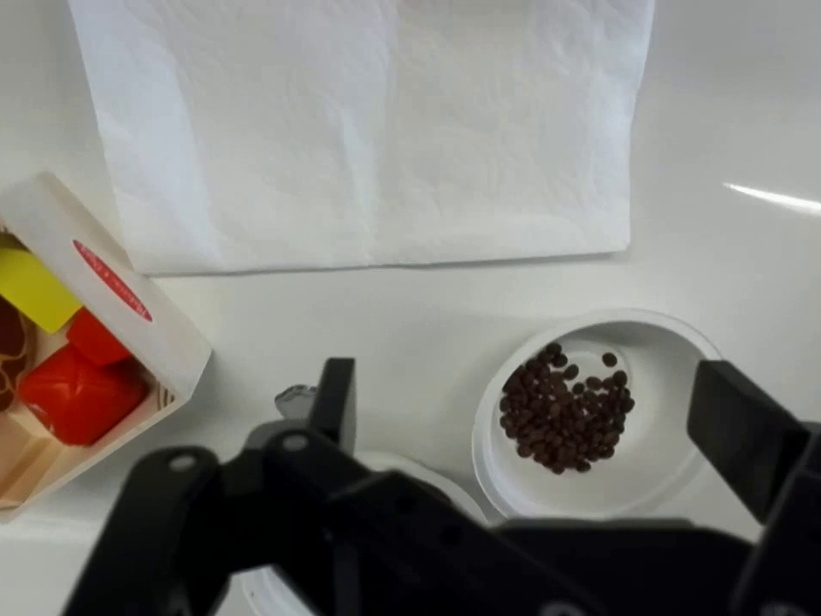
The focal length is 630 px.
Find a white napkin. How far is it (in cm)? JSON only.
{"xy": [343, 133], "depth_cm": 33.3}
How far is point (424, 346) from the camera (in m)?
0.386
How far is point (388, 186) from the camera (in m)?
0.345
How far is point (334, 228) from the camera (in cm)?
35.2
